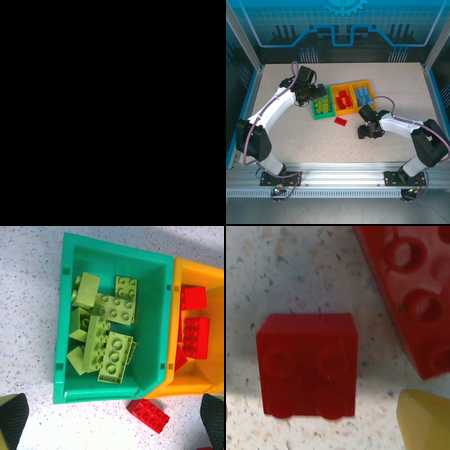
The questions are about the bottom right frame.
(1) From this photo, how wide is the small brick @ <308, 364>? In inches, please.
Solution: 1.2 in
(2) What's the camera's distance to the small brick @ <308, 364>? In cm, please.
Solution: 7.6 cm
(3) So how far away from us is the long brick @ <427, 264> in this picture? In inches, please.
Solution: 2.6 in
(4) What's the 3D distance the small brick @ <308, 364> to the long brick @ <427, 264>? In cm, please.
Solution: 4.4 cm
